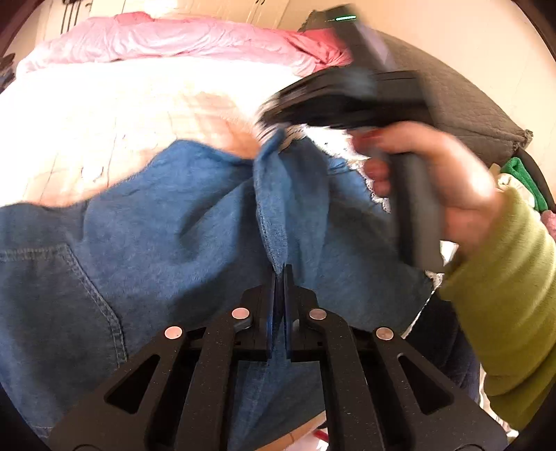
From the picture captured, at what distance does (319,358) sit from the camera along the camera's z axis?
0.209 ft

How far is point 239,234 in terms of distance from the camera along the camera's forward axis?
14.2 cm

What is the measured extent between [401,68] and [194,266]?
173 mm

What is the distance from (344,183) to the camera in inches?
9.18

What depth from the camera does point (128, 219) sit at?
11.9 cm

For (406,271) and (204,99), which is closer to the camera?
(406,271)

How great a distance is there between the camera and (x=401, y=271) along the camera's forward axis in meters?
0.187

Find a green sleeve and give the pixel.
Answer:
(504,278)

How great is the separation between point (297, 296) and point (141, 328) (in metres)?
0.087

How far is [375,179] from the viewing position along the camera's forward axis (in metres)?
0.144

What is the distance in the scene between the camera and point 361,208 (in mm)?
219

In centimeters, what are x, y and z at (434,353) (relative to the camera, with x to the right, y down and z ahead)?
(17.9, 15.2, 15.9)

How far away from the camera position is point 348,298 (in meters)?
0.149

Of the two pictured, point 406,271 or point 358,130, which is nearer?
point 358,130

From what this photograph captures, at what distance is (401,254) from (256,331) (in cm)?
11.9

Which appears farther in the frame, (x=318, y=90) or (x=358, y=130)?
(x=358, y=130)

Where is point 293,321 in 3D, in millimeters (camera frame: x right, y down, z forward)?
(6, 39, 76)

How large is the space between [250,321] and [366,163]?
0.134 metres
